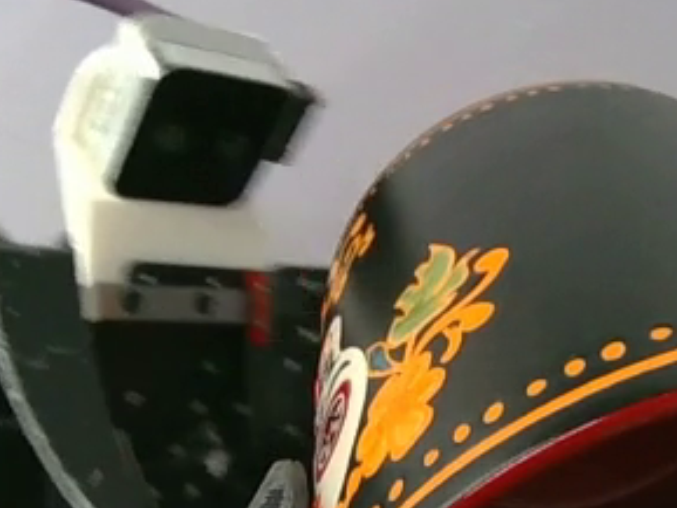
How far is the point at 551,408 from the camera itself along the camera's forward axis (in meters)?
0.09

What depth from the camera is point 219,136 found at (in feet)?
0.79

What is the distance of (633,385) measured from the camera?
0.08m

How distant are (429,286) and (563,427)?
0.128 feet

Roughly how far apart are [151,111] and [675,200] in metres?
0.15

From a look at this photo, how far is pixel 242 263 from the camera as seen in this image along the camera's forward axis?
254mm

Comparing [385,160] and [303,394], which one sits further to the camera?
[385,160]

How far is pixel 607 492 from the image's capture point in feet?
0.58

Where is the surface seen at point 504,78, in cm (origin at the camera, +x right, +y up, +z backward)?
(14.7, 15.3, -82.6)

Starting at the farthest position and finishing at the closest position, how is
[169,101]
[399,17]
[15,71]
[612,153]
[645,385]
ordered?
[399,17], [15,71], [169,101], [612,153], [645,385]

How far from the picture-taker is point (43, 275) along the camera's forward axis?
197 mm

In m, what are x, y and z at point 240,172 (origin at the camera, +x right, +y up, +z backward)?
(-0.026, 0.022, -0.253)

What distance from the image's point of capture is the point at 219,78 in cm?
23.1

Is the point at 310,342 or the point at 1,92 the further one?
the point at 1,92

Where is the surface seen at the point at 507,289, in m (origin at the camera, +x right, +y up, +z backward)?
(0.020, -0.004, -0.108)

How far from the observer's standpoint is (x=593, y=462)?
174 mm

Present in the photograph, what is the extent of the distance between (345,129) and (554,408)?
2.365ft

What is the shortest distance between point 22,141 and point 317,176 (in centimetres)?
23.7

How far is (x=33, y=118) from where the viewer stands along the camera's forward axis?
0.73 metres

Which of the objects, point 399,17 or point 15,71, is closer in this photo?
point 15,71

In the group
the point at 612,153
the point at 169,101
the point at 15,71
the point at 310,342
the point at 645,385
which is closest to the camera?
the point at 645,385

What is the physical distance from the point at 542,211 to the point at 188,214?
14.8cm

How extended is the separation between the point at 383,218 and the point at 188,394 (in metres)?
0.11
